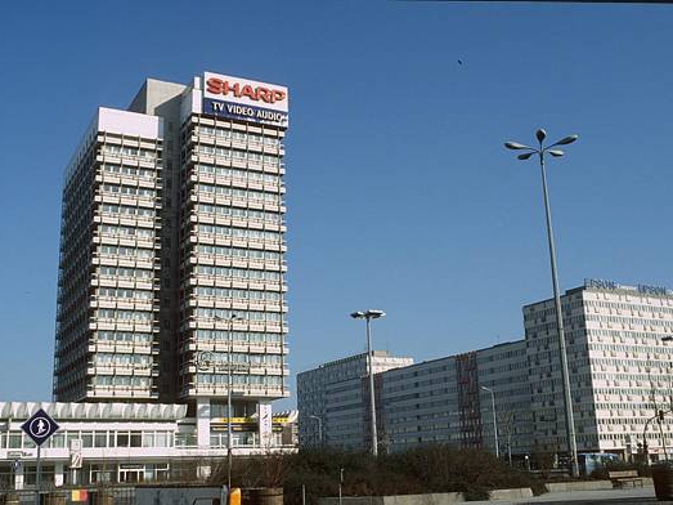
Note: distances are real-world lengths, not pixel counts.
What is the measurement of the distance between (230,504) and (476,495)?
48.5 feet

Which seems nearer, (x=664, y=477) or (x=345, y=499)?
(x=664, y=477)

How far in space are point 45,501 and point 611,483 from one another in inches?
942

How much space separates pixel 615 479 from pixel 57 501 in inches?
915

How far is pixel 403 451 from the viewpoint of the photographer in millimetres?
34661

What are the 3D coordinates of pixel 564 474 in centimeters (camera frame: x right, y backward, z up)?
(1133, -4140, -1104)

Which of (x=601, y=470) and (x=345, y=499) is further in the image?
(x=601, y=470)

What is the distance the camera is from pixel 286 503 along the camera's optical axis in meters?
27.7

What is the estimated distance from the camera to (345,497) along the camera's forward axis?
27606 mm

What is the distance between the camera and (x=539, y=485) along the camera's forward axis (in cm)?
3362

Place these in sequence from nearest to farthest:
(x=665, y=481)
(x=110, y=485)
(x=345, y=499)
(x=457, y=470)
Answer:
(x=665, y=481)
(x=345, y=499)
(x=457, y=470)
(x=110, y=485)

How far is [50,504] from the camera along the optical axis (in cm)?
3036

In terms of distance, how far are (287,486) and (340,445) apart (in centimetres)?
571

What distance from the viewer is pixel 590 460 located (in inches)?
2821

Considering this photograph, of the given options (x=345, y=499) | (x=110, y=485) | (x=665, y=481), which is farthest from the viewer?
(x=110, y=485)

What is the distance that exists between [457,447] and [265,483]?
1076 centimetres

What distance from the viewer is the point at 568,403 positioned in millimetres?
33328

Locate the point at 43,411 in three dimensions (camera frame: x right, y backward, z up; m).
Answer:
(-6.27, -17.54, -3.40)

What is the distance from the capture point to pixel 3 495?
3710 centimetres

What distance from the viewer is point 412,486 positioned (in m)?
29.8

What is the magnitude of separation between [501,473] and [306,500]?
32.2 feet

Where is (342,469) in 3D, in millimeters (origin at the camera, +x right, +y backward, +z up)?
(219, -28464, -7458)

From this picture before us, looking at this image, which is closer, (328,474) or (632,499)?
(632,499)
